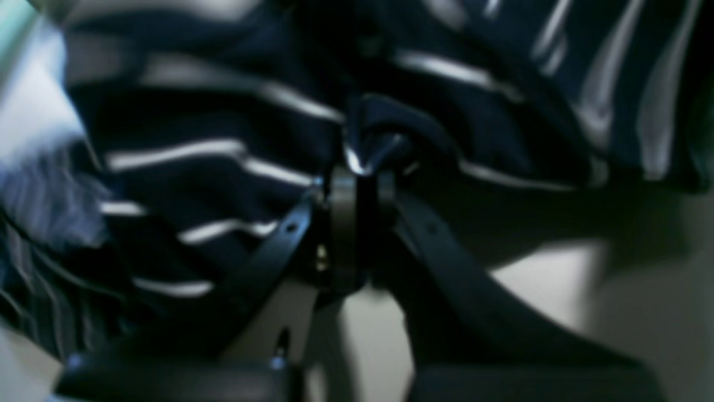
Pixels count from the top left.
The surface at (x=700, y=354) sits 0.121m from the camera.
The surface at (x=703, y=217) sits 0.135m from the camera.
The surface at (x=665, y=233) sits 0.136m from the camera.
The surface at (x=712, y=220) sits 0.133m from the camera.
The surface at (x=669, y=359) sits 0.123m from the camera.
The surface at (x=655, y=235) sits 0.137m from the camera.
